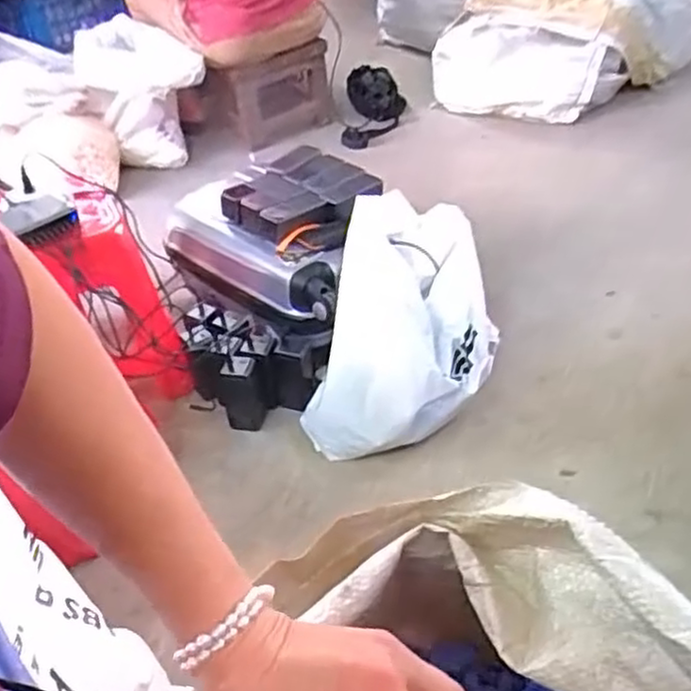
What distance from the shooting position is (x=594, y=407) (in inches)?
51.11

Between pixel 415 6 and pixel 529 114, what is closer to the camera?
pixel 529 114

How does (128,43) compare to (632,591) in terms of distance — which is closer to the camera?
(632,591)

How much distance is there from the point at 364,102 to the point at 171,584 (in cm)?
221.5

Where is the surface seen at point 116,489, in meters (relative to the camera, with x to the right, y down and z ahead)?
(-0.101, 0.064, 0.302)

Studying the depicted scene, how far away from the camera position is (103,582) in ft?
3.24

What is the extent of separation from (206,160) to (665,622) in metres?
1.96

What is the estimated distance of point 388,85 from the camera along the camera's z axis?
2.34 m

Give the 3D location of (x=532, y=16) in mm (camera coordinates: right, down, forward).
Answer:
(522, -912, 2220)

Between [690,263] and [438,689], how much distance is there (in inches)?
57.60

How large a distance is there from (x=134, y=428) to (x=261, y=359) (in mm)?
890

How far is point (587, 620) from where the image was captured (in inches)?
14.86

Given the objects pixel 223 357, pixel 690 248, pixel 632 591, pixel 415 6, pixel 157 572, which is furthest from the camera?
pixel 415 6

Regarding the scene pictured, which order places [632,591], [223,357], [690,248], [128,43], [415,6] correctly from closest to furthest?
[632,591] → [223,357] → [690,248] → [128,43] → [415,6]

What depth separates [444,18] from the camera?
2.65 m

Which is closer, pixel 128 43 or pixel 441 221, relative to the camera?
pixel 441 221

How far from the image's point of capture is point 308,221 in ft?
4.41

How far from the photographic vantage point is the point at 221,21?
194.6 cm

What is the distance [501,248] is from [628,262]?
0.29 m

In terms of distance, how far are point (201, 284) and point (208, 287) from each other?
0.054 feet

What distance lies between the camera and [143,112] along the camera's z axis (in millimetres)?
2001

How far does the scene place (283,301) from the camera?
1.26m

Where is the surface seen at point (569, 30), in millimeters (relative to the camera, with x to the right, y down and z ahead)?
(628, -870, 2215)
